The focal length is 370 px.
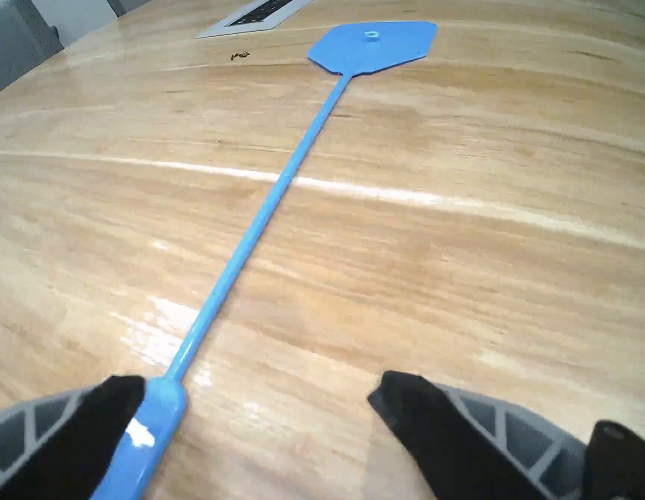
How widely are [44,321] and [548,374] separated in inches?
8.62

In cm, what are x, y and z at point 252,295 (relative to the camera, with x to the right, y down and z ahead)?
(-2.9, 1.9, 15.4)

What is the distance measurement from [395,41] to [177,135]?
21.0 cm

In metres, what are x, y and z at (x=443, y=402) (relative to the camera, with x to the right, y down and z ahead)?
(0.030, 0.036, 0.085)

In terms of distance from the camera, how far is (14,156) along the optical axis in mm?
316

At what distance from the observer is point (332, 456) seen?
0.350 ft

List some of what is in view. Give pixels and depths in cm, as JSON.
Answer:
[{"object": "table", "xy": [464, 278], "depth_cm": 14.7}, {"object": "bug", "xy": [238, 55], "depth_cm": 37.5}, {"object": "swatter", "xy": [256, 227], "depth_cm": 18.2}]

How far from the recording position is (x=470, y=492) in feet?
0.236

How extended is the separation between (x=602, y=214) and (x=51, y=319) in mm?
269

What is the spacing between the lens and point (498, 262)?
0.497 feet

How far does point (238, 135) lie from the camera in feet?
0.830

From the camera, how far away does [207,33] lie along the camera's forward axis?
46.9cm

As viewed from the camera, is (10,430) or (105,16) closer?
(10,430)

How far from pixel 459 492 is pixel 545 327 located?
77 mm

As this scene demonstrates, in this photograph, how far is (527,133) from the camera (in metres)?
0.210

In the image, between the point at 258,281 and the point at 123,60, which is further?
the point at 123,60

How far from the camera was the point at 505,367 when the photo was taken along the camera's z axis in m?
0.121

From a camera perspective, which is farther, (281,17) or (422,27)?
(281,17)
